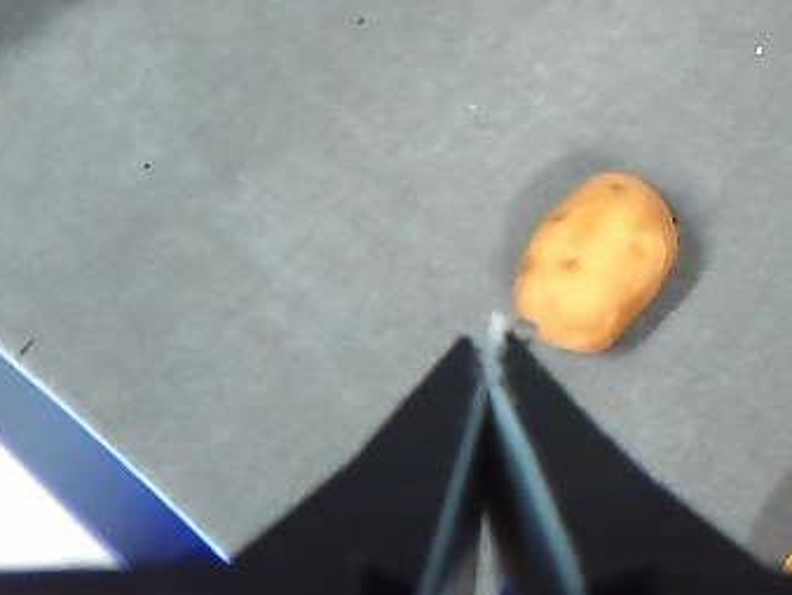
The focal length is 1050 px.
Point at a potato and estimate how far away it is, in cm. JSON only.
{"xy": [601, 254], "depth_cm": 47.0}
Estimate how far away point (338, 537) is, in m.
0.083
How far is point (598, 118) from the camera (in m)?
0.566
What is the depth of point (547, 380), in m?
0.115
